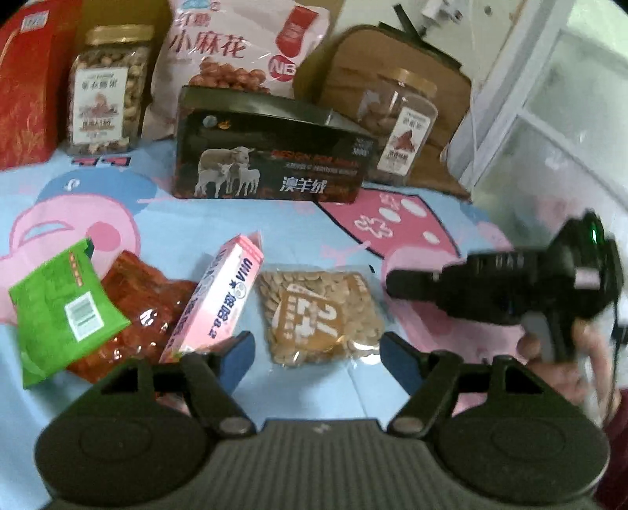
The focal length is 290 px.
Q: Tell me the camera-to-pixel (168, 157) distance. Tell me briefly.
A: 27cm or so.
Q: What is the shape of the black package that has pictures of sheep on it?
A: Rectangular box
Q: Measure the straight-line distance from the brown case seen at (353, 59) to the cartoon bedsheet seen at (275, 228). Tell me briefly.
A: Best guess: 34cm.
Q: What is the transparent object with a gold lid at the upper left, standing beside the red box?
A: A jar of nuts
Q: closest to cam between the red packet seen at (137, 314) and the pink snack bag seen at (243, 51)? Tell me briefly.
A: It looks like the red packet is nearer.
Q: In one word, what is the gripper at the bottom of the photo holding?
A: Nothing
